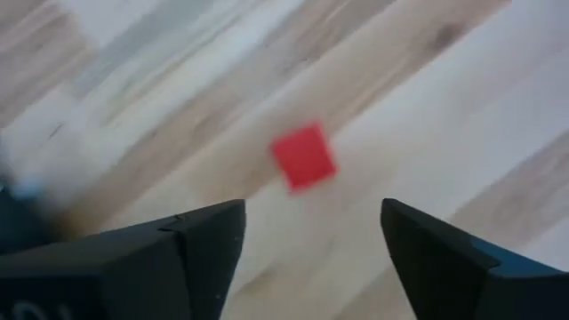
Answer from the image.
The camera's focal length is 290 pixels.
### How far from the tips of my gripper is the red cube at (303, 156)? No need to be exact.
It measures 0.05 m.

